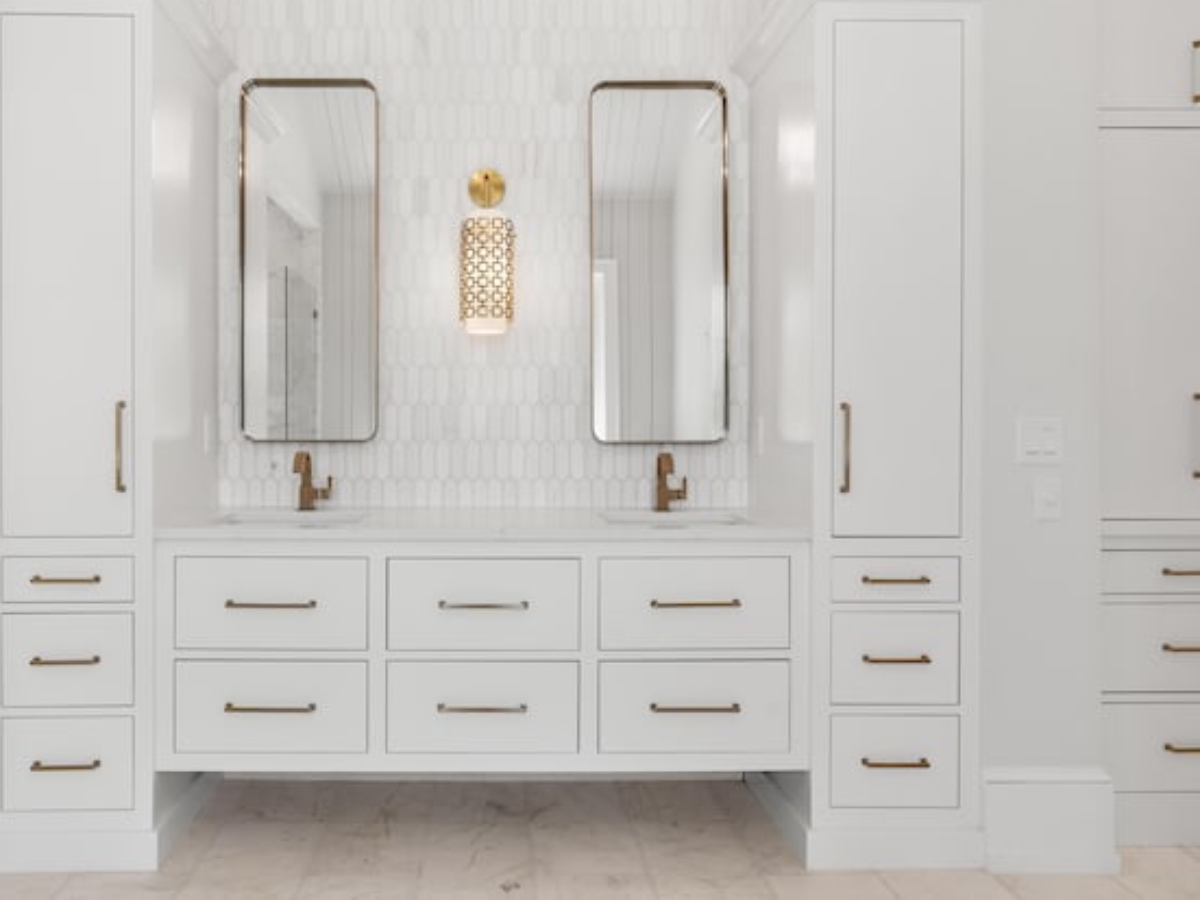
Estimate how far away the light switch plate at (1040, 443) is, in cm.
300.2
